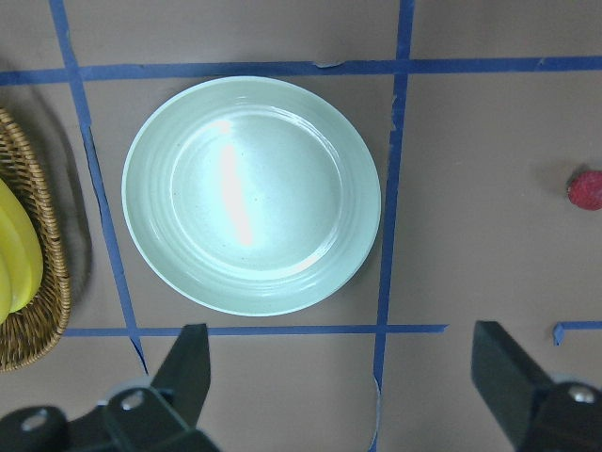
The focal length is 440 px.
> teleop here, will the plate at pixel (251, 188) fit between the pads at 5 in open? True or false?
False
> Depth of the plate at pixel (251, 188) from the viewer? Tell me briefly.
The z-distance from the camera to the plate at pixel (251, 188) is 13.7 in.
